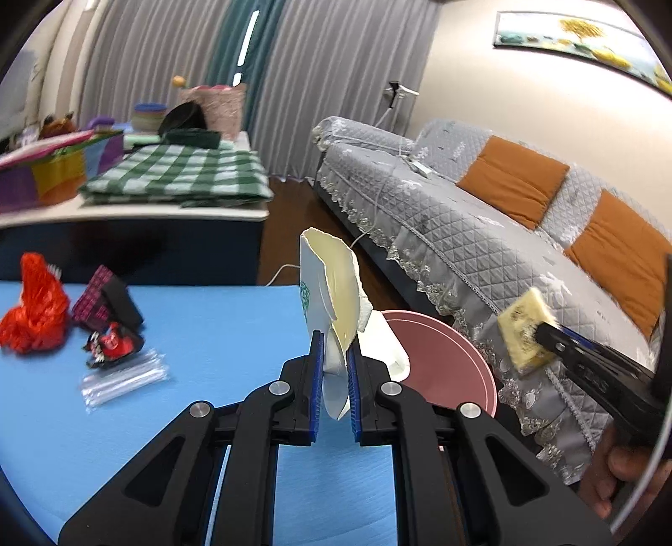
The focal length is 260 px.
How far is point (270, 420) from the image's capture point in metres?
0.06

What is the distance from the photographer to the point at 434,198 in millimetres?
732

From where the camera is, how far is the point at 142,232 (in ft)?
0.76

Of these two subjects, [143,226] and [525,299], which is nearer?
[525,299]

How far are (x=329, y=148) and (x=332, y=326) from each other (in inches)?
62.51

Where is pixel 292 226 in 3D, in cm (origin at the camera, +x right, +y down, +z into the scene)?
(-22.1, -24.1, 127.7)

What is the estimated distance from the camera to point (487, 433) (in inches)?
2.02

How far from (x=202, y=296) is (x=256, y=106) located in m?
1.91

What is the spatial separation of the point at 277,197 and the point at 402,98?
4.510ft

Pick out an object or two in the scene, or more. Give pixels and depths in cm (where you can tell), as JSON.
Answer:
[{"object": "blue-covered table", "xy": [219, 336], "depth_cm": 24.8}, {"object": "grey quilted sofa cover", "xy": [462, 235], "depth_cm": 62.4}, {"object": "small red-and-black wrapper", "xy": [114, 342]}, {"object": "dark checked packet", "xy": [105, 298]}, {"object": "crumpled red plastic bag", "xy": [36, 315]}, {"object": "clear plastic sleeve", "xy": [122, 378]}]

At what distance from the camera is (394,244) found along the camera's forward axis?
2.823 ft

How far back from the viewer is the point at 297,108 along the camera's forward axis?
1.74m

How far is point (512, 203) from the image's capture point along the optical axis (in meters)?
0.93

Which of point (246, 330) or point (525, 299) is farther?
point (246, 330)

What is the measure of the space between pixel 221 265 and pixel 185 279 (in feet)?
0.17

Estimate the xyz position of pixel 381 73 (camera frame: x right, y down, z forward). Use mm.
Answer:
(389, -1741, 1730)

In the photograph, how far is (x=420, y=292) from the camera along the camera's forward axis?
2.568 feet

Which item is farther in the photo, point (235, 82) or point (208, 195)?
point (235, 82)
